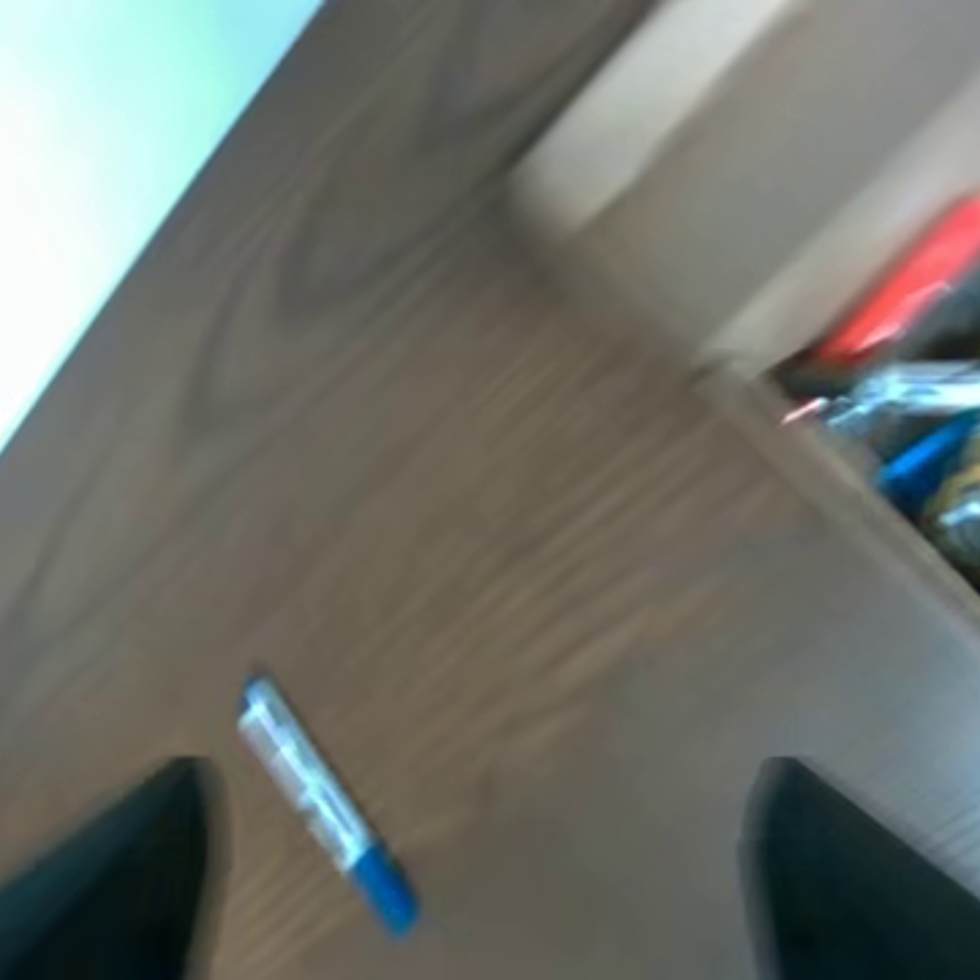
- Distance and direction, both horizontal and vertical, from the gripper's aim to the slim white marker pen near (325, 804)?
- Just 74 millimeters left and 255 millimeters down.
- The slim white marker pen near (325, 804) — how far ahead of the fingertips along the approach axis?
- Still 249 millimeters.
